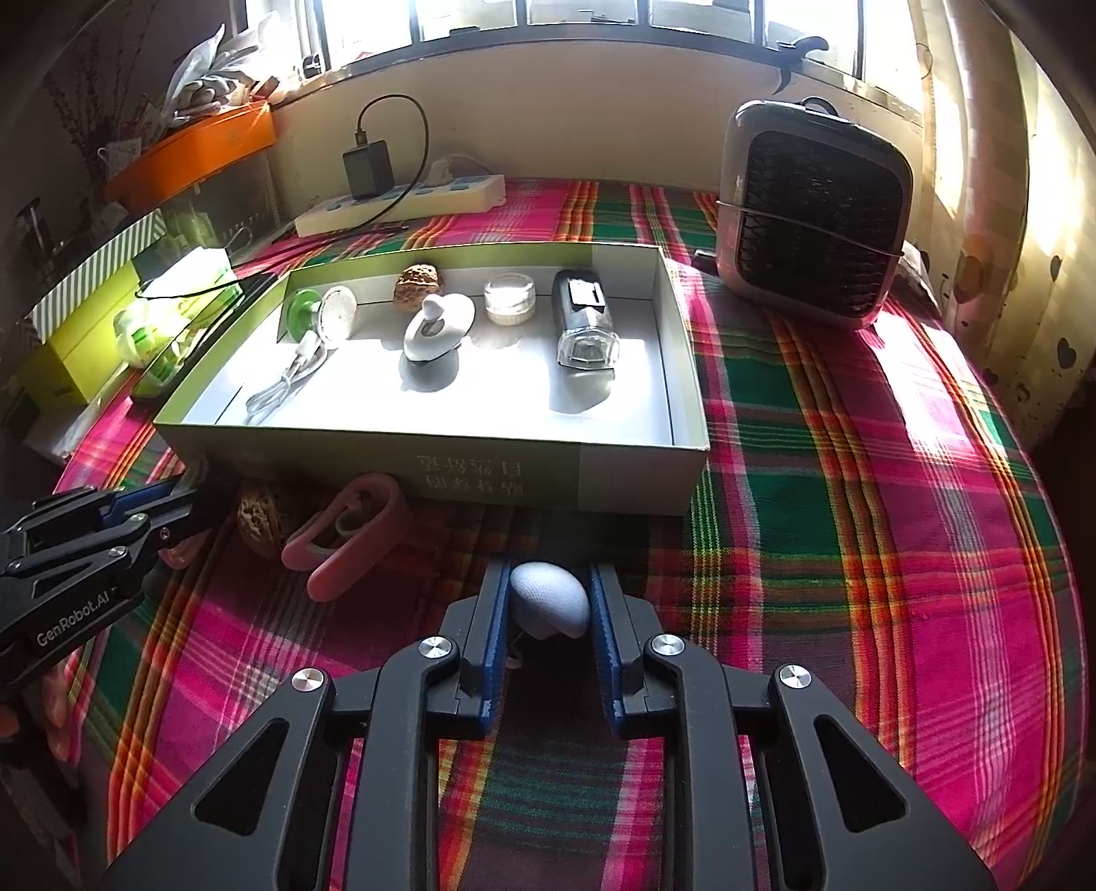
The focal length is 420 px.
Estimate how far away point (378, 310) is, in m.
0.237
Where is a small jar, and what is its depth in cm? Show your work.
Location: (509, 299)
Opposite edges: (484, 299), (535, 299)
Apparent size = 535 - 484 = 51 px
True size ≈ 2.6 cm
Distance from the camera = focal length × true size / apparent size = 420 × 2.6 / 51 = 21.4 cm
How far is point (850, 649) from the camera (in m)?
0.102
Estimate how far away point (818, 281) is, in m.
0.190
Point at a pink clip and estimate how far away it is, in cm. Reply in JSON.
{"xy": [350, 535], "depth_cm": 12.5}
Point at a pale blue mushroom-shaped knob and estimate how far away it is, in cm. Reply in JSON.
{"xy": [550, 600], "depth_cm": 10.1}
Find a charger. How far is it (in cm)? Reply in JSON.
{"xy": [369, 171], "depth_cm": 35.3}
